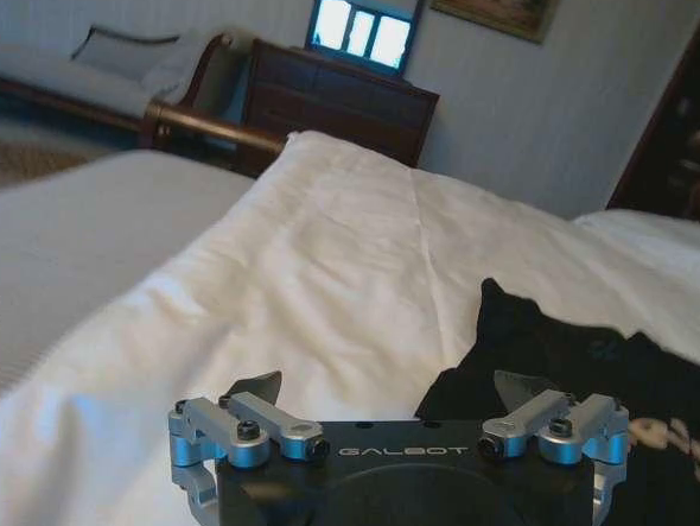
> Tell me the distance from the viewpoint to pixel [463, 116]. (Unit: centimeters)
336.9 centimeters
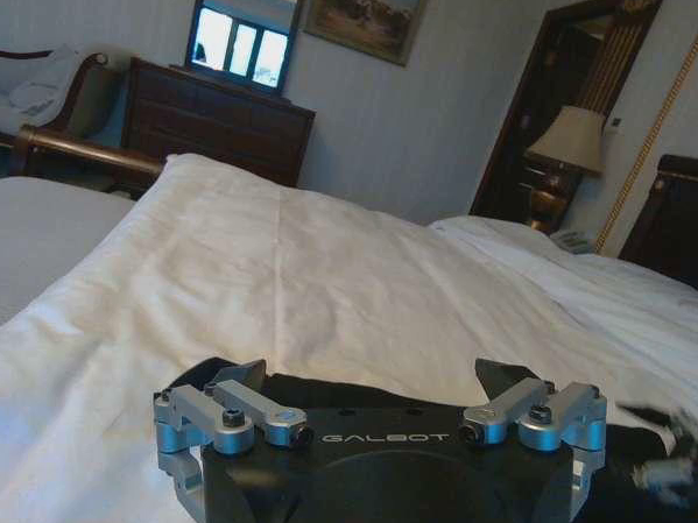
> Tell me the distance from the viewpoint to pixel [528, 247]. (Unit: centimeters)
158.2 centimeters
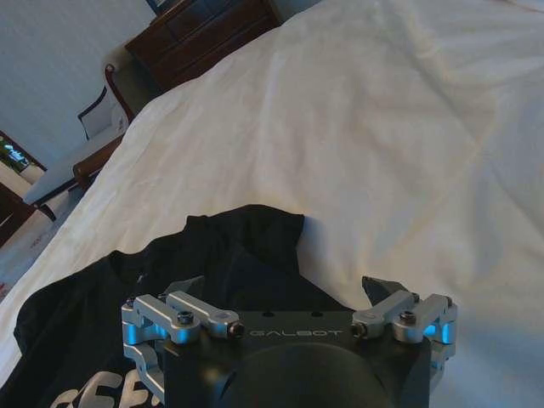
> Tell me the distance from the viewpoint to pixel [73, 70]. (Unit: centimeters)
327.3 centimeters
